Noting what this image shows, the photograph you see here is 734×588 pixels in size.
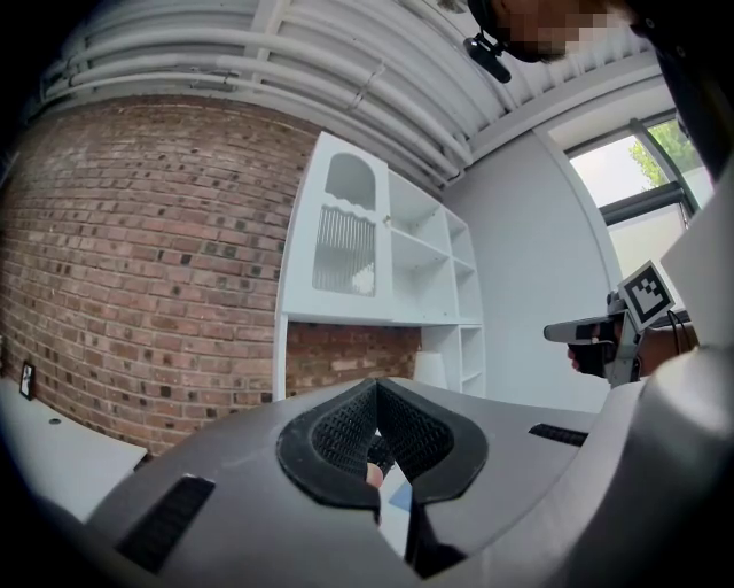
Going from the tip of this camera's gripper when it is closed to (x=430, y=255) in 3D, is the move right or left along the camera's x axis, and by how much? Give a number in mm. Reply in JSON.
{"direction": "right", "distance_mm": 276}

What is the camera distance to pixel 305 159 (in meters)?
0.786

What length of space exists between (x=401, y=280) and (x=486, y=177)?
4.049 ft

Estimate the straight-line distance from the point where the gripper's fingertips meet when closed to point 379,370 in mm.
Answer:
768

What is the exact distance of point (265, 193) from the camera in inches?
25.46

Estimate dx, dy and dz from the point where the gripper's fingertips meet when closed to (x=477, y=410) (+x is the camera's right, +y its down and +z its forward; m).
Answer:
(0.038, -0.003, -0.051)

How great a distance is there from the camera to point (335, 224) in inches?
17.94

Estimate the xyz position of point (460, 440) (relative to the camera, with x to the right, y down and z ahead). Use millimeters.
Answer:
(29, 48, 43)

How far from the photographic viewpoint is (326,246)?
1.410 feet

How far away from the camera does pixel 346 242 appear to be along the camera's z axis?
46.7cm

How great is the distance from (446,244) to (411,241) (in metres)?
0.270

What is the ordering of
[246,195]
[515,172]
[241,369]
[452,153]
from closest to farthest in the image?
1. [241,369]
2. [246,195]
3. [515,172]
4. [452,153]

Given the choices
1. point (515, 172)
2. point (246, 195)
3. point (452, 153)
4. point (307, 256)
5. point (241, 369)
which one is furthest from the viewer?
point (452, 153)

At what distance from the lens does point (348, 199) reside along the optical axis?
49.6 centimetres

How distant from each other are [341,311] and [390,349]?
1.779 ft

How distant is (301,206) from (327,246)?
0.420 feet

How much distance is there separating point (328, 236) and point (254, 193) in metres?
0.523

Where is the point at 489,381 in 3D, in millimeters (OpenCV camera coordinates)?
(755, 571, 910)

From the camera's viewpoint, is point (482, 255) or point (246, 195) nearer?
point (246, 195)

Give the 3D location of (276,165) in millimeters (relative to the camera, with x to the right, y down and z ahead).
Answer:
(-465, -629, 690)

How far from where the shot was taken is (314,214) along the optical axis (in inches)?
16.64

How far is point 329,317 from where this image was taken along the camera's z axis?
0.412 meters

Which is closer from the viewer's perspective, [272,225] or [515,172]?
[272,225]

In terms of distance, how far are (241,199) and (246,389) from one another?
2.476 ft

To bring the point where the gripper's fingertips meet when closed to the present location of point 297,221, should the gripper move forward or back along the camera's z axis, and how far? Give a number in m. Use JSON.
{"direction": "forward", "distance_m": 0.285}

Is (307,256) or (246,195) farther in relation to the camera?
(246,195)

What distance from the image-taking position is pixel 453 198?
1409 millimetres
